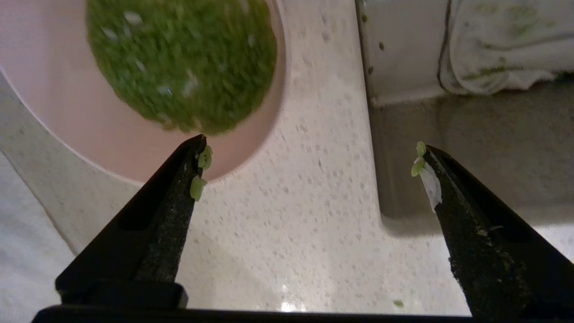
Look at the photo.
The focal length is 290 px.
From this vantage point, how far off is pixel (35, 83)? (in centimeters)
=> 12.4
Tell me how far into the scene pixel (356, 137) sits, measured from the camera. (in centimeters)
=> 15.7
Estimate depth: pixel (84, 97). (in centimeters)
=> 14.3
